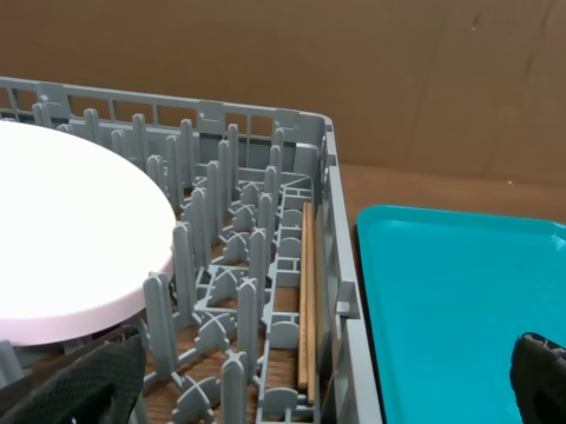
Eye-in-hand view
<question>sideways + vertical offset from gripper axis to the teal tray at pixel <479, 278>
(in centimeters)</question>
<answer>right 15.5 cm and down 16.4 cm</answer>
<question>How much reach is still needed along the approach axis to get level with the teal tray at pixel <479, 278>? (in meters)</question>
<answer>0.257 m</answer>
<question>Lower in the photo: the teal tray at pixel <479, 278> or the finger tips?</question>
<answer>the finger tips</answer>
